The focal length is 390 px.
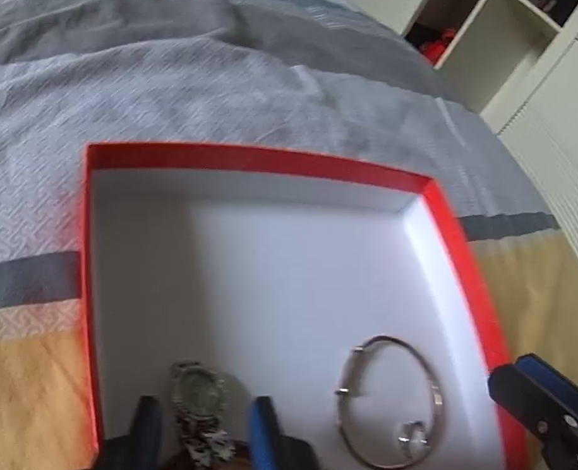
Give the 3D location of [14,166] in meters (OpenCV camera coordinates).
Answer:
(-0.138, -0.043, 0.164)

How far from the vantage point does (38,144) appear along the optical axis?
17.8 centimetres

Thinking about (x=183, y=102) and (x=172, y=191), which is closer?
(x=172, y=191)

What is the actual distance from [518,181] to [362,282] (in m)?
0.362

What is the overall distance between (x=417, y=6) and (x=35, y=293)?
1.569m

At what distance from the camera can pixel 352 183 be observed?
225 millimetres

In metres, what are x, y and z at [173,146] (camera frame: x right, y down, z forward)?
(-0.049, -0.040, 0.163)

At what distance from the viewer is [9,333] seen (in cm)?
11.7

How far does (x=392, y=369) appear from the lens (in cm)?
19.3

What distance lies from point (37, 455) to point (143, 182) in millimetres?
128

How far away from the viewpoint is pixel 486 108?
5.141 ft

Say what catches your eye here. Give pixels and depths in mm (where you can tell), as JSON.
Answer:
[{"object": "silver bangle", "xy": [390, 405]}, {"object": "red box", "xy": [262, 158], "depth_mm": 189}, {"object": "silver watch", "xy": [202, 398], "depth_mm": 137}]

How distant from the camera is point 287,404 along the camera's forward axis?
0.158 metres

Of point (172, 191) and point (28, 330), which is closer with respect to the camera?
point (28, 330)

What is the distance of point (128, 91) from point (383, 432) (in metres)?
0.248

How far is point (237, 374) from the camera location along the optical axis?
0.155 m

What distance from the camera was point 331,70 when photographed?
37.0 cm

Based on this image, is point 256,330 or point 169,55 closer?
point 256,330
